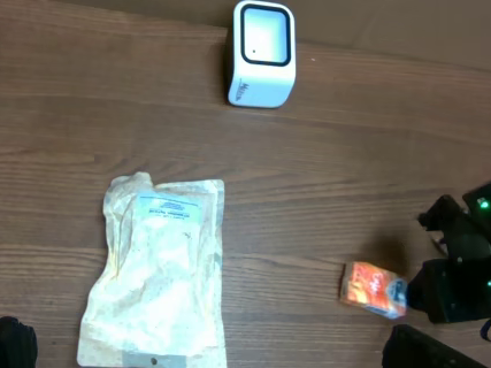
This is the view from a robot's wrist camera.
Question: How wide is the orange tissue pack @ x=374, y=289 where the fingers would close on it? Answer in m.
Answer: 0.055 m

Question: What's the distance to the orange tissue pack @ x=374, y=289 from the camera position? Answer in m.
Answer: 0.469 m

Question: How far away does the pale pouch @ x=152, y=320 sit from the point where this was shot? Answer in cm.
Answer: 39.4 cm

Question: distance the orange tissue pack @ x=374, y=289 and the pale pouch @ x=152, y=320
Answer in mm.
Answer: 279 mm

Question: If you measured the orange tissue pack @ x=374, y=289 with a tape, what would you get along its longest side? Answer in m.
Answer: 0.084 m

